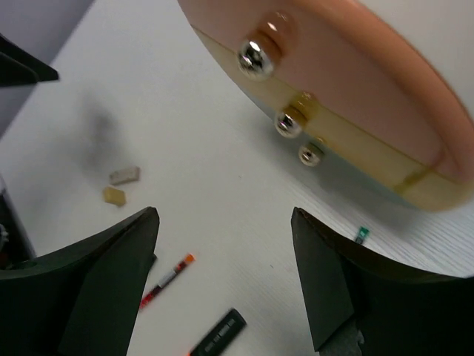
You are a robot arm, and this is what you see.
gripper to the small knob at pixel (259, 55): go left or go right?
Right.
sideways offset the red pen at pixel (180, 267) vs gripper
6.7 centimetres to the left.
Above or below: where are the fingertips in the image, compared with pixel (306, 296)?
Above.
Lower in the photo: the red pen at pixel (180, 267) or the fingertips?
The red pen at pixel (180, 267).
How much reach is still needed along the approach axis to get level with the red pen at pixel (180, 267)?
About 6.9 centimetres.
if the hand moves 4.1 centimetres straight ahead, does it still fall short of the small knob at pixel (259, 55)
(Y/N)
Y.
